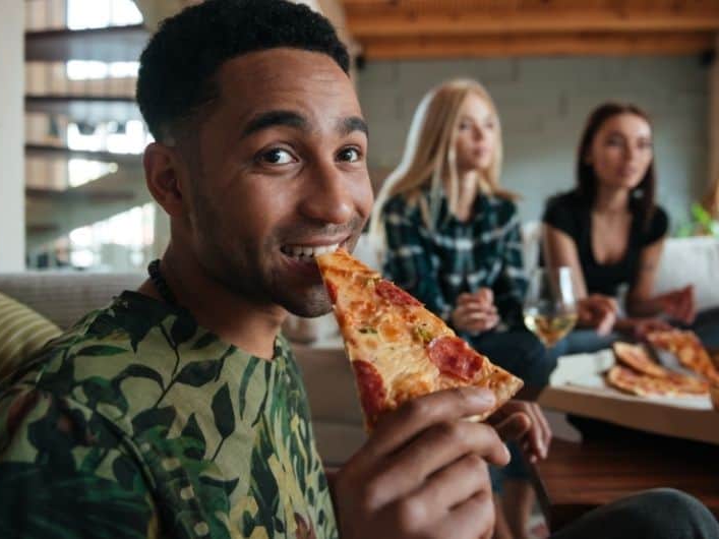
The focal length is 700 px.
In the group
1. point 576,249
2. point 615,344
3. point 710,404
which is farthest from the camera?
point 576,249

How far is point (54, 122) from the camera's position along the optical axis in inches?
168

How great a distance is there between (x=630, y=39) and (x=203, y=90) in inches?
244

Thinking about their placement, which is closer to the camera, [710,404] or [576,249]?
[710,404]

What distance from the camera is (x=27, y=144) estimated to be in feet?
12.2

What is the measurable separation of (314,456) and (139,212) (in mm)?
1947

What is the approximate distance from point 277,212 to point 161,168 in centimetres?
14

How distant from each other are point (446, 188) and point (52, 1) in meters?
3.49

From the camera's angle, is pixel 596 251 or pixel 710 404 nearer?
pixel 710 404

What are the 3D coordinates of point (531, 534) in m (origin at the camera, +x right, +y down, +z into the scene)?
(0.50, 0.78, 2.04)

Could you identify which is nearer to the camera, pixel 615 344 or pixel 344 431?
pixel 615 344

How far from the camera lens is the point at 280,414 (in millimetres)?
704

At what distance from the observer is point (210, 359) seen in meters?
0.62

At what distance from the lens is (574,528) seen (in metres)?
0.87

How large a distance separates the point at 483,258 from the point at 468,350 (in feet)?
5.39

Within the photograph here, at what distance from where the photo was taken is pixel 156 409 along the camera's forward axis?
54 cm

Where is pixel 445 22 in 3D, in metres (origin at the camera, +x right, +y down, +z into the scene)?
(0.67, -1.90, 5.38)

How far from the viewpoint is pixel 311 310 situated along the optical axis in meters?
0.65

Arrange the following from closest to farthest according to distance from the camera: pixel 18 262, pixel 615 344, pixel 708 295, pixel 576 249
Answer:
1. pixel 615 344
2. pixel 18 262
3. pixel 576 249
4. pixel 708 295

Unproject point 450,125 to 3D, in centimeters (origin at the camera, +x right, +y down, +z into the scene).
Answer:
(28, -45, 220)

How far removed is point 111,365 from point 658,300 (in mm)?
2102

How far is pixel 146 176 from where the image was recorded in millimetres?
684

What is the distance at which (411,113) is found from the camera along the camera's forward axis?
6353 millimetres
